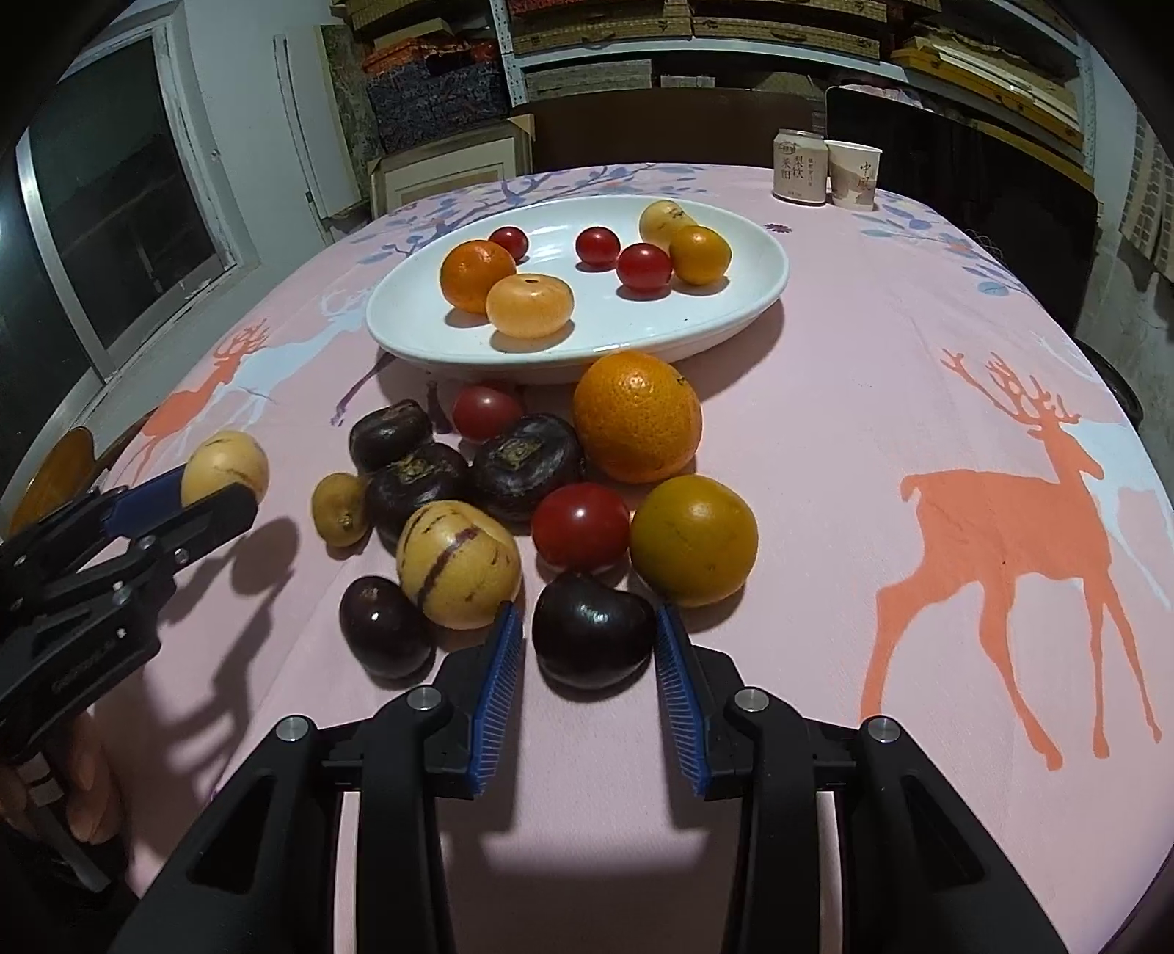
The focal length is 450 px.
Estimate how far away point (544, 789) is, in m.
0.105
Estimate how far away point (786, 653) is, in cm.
12.0
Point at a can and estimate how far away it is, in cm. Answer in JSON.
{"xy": [800, 153], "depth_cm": 34.8}
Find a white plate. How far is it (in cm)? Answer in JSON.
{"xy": [413, 323], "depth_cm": 25.0}
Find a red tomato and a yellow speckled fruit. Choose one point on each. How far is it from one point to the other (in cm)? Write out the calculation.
Red tomato: pixel (642, 266), depth ≈ 23.1 cm
Yellow speckled fruit: pixel (695, 534), depth ≈ 11.4 cm
Gap in the image plane ≈ 14.1 cm
Depth gap = 23.1 - 11.4 = 11.7 cm
Straight-line distance = √(gap in the image plane² + depth gap²) = √(14.1² + 11.7²) = 18.3 cm
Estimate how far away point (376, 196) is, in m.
1.234
